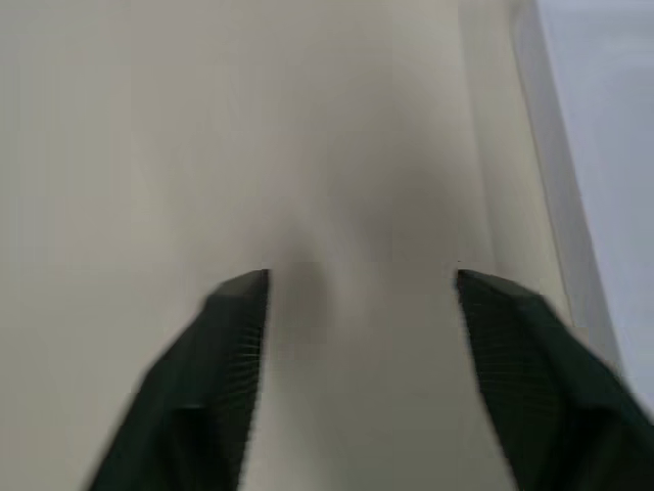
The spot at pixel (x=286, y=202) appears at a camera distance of 152mm.
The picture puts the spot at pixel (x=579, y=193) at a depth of 154mm.
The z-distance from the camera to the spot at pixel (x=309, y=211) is 151mm.
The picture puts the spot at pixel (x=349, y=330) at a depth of 131mm.
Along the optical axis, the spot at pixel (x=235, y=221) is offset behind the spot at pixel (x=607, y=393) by 88mm.
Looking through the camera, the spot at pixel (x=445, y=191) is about 156mm away.
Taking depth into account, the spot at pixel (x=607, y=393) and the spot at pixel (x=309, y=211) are 109mm apart.
